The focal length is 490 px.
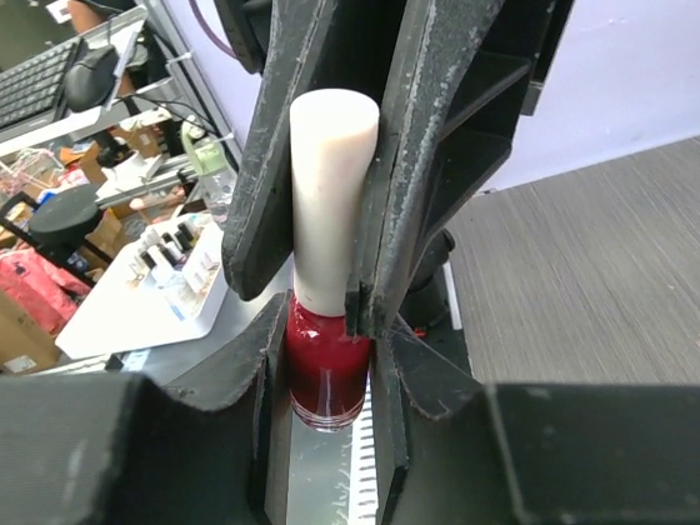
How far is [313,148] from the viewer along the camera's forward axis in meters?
0.076

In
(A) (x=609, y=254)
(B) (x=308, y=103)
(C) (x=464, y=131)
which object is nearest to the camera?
(B) (x=308, y=103)

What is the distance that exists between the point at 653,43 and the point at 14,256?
106.20 inches

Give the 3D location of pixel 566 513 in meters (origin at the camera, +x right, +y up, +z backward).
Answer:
(0.013, -0.015, -0.030)

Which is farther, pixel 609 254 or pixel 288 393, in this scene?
pixel 609 254

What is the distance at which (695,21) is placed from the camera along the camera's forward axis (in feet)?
2.131

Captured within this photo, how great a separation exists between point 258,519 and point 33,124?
70.4 cm

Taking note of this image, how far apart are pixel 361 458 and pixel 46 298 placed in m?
2.506

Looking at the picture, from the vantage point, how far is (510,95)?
125 mm

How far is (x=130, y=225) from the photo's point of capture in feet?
8.649

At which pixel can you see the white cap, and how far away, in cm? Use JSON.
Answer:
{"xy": [331, 188], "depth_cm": 8.1}

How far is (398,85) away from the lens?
0.082 meters

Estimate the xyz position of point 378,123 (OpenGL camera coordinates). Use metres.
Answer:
(0.005, 0.023, -0.080)

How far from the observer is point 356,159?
78 mm

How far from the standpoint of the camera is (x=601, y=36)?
666 mm

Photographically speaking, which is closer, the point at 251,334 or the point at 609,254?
the point at 251,334

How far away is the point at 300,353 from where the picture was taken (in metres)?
0.112

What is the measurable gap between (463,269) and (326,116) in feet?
1.897
